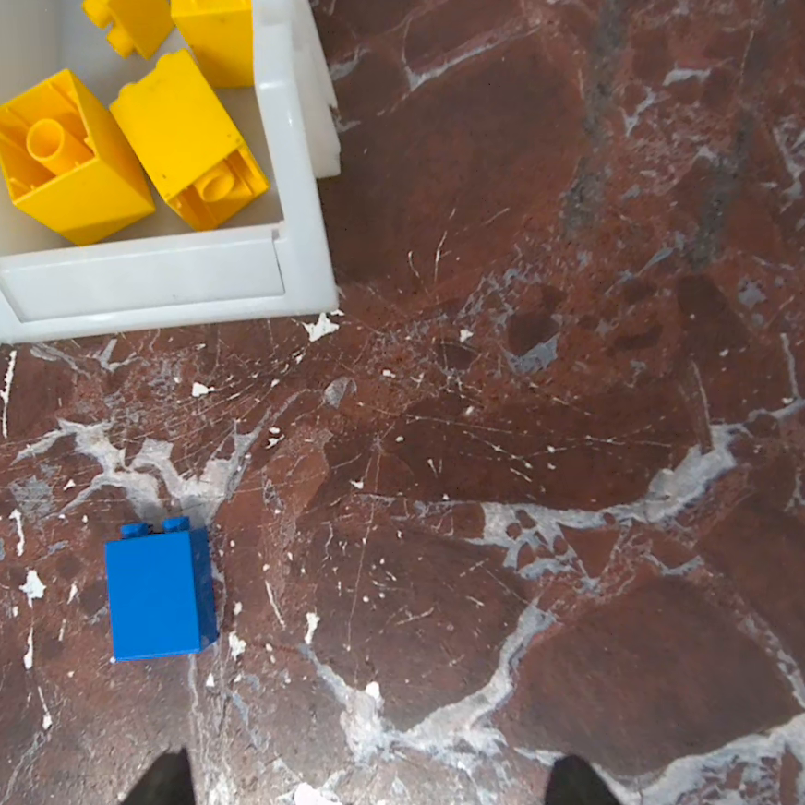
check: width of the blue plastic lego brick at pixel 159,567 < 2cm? nope
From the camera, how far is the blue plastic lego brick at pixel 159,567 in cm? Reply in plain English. The camera is separated from the blue plastic lego brick at pixel 159,567 by 21.3cm.
